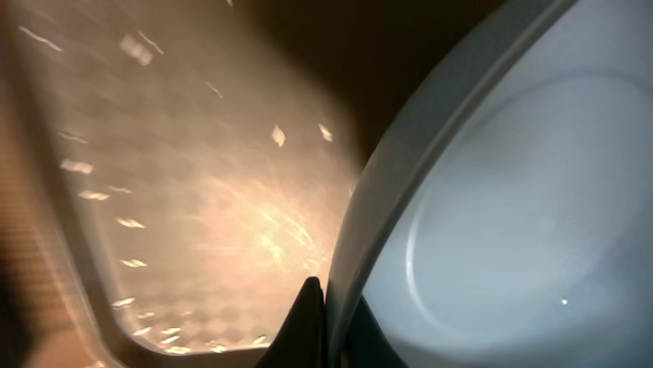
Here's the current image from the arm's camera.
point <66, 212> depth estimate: 18.2 cm
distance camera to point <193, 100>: 16.7 cm
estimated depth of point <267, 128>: 17.5 cm
